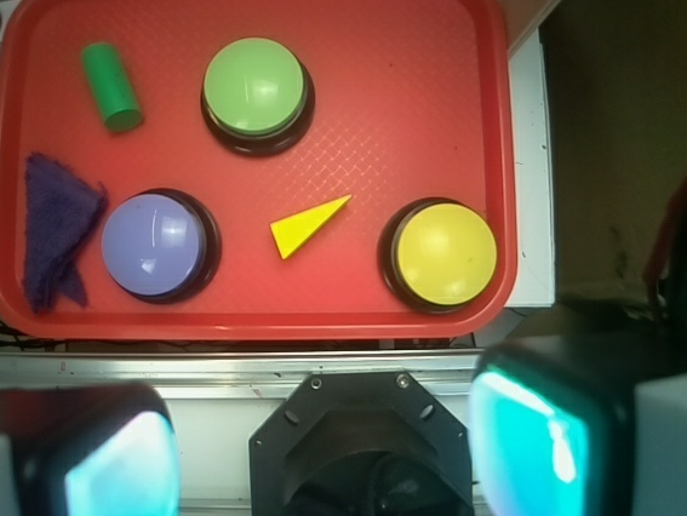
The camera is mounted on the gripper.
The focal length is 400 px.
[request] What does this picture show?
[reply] It shows a red tray seen from above, holding round coloured buttons, a green cylinder, a yellow wedge and a purple cloth, with gripper parts at the bottom edge.
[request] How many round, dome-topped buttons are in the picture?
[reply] There are three round, dome-topped buttons.
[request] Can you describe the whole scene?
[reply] A red tray with a raised rim sits on a white surface, with green, yellow and bluish-purple buttons on dark bases spread across it. A green cylinder lies near the upper left, a crumpled purple cloth is at the left edge, and a yellow wedge is near the middle. Below the tray are a metal rail, a black mount and two blurry gripper fingers with bright cyan surfaces.
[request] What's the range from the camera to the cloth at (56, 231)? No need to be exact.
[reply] Close to 27 cm.
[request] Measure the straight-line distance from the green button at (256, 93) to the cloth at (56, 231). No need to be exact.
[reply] Somewhere around 18 cm.
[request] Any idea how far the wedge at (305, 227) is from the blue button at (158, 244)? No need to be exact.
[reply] approx 10 cm
